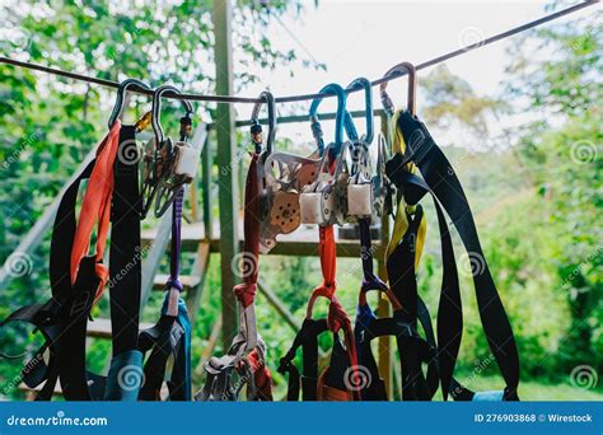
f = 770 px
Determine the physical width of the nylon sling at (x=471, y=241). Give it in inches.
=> Roughly 2.1 inches.
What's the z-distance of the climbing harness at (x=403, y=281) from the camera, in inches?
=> Roughly 45.1 inches.
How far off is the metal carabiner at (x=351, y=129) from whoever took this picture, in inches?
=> Roughly 46.0 inches.
